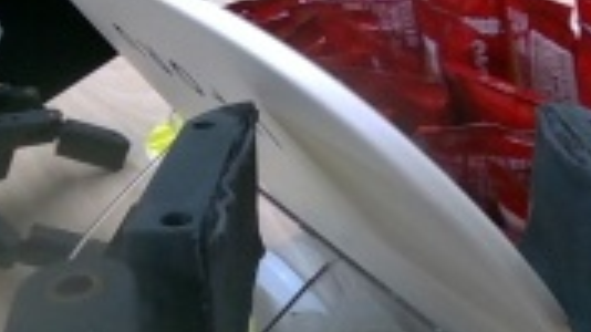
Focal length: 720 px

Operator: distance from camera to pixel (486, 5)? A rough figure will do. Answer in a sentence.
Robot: Its depth is about 0.19 m.
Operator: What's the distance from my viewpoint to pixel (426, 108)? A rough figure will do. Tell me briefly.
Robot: Maybe 0.16 m.
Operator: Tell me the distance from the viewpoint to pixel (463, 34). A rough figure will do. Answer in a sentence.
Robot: It's roughly 0.17 m from the lens.
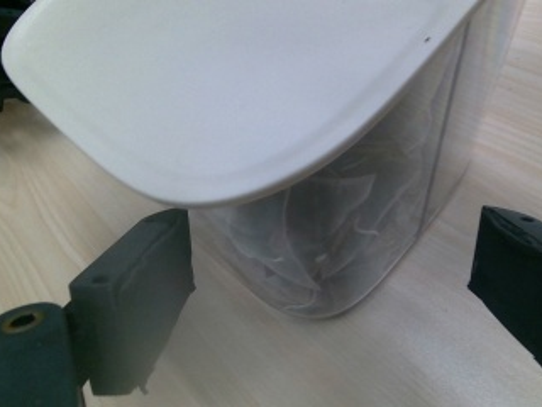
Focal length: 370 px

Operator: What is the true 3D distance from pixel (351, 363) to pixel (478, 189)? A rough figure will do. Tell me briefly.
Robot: Roughly 0.11 m.
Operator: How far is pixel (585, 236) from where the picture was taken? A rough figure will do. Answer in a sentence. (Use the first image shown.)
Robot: I'd estimate 0.08 m.
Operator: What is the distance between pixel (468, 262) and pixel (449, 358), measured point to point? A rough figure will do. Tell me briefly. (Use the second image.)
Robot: Around 0.05 m.
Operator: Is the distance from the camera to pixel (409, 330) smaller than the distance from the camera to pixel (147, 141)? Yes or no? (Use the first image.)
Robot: yes
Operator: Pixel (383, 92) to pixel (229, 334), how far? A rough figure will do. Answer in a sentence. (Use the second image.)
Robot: That's roughly 0.14 m.
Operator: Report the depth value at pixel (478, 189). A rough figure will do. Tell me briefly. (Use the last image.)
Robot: Maybe 0.19 m.
